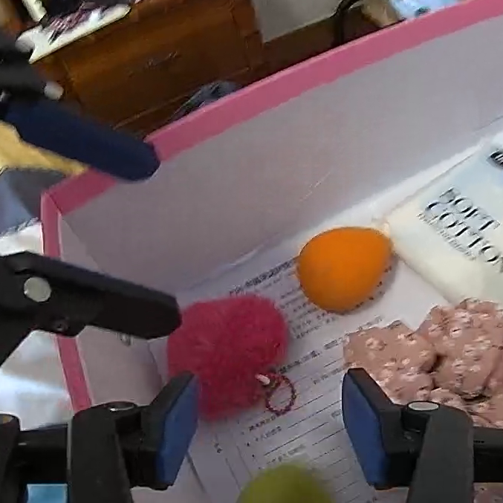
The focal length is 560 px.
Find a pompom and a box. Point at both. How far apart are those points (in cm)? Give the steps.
Pompom: pixel (232, 339), depth ≈ 25.4 cm
Box: pixel (336, 138), depth ≈ 27.9 cm
Offset across the image ≈ 11.2 cm
Depth offset = 27.9 - 25.4 = 2.5 cm
Total distance = sqrt(offset across the image^2 + depth offset^2) = sqrt(11.2^2 + 2.5^2) = 11.5 cm
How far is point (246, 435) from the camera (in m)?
0.257
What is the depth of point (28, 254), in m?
0.133
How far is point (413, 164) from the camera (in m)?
0.318
